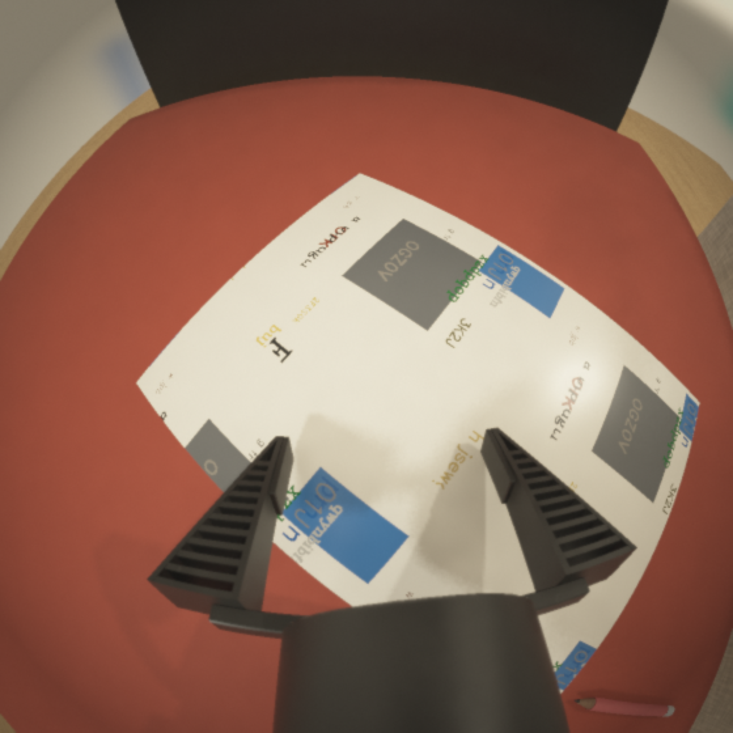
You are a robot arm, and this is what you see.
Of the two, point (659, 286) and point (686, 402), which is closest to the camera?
Point (686, 402).
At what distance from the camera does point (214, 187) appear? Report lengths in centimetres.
22.2 centimeters.
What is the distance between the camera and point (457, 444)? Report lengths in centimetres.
14.1 centimeters.
